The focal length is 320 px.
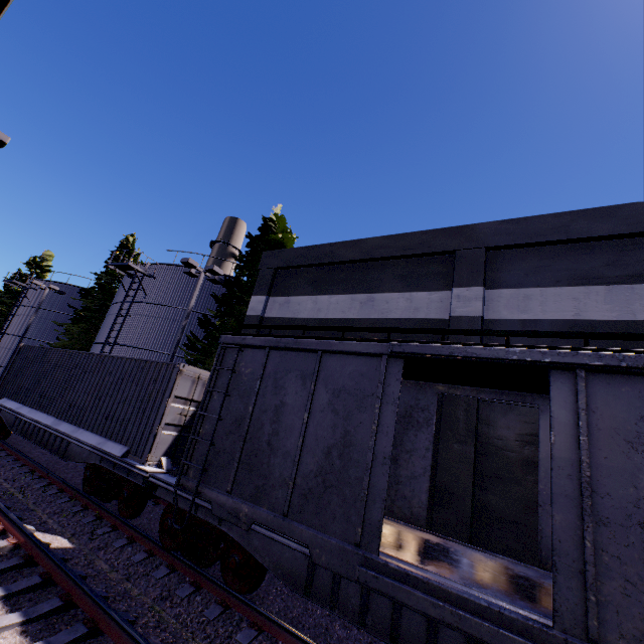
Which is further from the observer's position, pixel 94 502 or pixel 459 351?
pixel 94 502

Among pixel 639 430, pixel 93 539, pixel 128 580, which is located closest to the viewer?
pixel 639 430

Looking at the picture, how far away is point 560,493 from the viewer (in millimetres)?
3879

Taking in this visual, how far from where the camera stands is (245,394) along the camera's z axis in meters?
6.85

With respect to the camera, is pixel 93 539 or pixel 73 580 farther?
pixel 93 539

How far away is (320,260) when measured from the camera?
1402 cm

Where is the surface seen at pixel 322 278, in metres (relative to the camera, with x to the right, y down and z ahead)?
(0.02, -1.89, 13.92)

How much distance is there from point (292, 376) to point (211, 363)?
13441 mm

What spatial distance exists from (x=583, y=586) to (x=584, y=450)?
1419mm

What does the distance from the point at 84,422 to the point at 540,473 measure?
12384 millimetres

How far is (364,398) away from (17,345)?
32.4 metres

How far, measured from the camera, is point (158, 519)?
8898 millimetres

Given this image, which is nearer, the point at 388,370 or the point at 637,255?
the point at 388,370

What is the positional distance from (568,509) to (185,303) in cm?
2168

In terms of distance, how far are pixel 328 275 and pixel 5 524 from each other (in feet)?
38.1

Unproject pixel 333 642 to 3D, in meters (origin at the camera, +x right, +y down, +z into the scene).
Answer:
(0.19, 5.29, 5.32)

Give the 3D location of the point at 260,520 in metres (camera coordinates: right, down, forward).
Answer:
(-1.07, 3.44, 5.57)

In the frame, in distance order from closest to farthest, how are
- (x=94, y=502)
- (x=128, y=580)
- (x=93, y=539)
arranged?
(x=128, y=580)
(x=93, y=539)
(x=94, y=502)

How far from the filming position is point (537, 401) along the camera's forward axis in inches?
265

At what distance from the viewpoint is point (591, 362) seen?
4.07m

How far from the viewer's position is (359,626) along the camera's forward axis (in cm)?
447

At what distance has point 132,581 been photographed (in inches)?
235

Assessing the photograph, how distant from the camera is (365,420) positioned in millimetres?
5379
